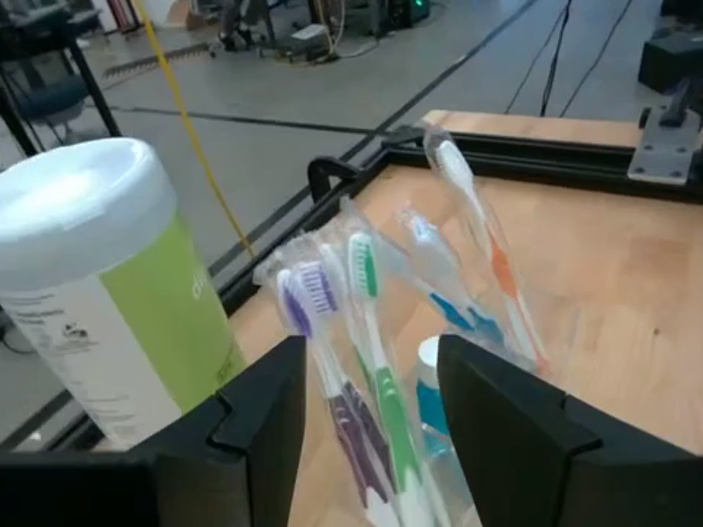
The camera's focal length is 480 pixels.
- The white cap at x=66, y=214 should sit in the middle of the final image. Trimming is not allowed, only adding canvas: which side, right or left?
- Left
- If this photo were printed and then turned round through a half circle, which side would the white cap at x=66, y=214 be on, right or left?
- Right
